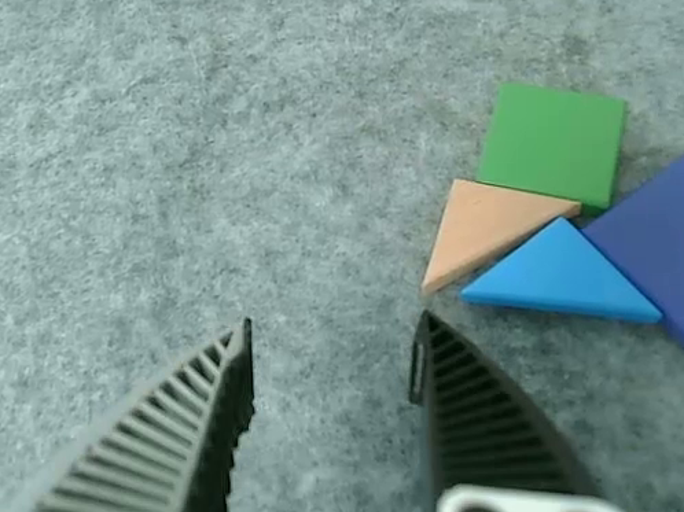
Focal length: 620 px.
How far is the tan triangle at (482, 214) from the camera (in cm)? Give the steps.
Actual span ≈ 2.2 cm
Edges: (463, 180), (504, 253)
Span in the image = √((504 - 463)² + (253 - 180)²) = 84 px
Distance = focal length × actual span / span in the image = 620 × 2.2 / 84 = 16.2 cm
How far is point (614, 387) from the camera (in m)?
0.147
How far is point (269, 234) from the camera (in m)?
0.183
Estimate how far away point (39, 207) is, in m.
0.206
